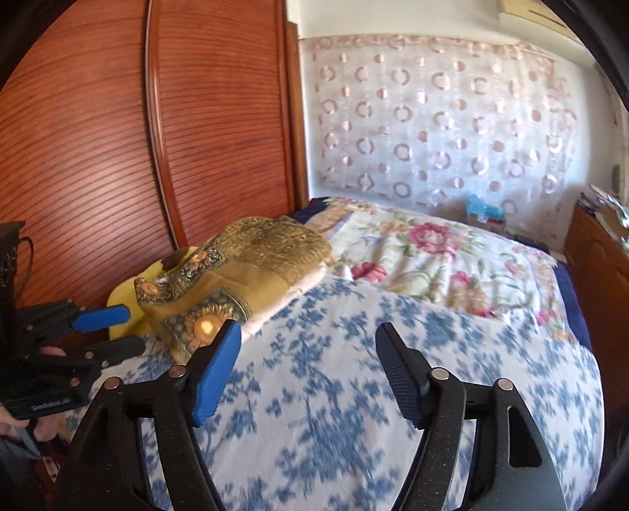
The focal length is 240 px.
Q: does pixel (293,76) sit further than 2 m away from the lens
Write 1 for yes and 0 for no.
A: 0
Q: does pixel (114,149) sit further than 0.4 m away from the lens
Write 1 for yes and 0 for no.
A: 1
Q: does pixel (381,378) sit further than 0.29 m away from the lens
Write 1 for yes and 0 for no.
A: 0
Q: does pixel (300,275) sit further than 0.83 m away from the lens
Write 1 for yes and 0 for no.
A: 0
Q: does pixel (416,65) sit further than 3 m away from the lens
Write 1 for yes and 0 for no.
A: 0
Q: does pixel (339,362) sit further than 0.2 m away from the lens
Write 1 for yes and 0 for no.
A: 1
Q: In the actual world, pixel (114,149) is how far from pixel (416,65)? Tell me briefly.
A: Just about 1.930 m.
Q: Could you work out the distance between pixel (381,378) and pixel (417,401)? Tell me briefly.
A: 0.171 m or so.
